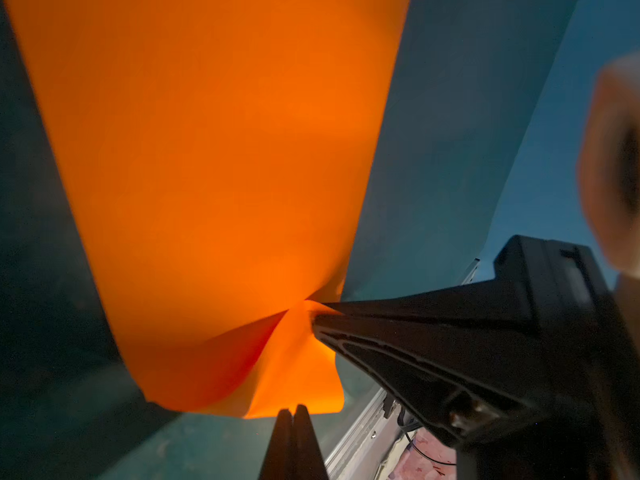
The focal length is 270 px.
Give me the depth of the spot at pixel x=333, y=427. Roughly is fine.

About 9 inches from the camera.

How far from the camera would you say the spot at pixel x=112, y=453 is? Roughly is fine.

It's about 3 inches away.

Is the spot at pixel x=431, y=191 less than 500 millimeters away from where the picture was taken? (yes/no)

yes

